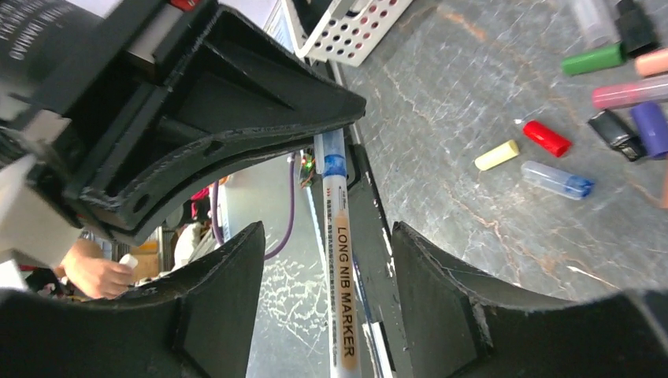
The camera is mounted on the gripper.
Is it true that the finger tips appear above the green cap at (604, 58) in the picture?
no
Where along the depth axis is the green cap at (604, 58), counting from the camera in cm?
20.5
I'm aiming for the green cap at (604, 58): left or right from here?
right
